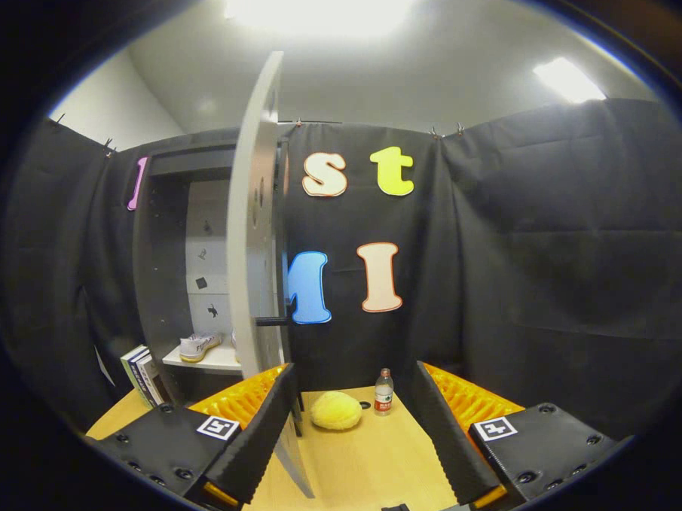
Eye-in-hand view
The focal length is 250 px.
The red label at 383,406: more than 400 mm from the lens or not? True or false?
true
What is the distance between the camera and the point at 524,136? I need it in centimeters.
Looks like 63.6 cm.
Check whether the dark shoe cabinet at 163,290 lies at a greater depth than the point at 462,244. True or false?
false
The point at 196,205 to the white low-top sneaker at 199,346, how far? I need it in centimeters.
It's about 56.7 cm.
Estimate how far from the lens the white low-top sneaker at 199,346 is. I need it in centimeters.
Its depth is about 53.4 cm.
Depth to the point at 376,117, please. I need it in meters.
1.358 m or so.
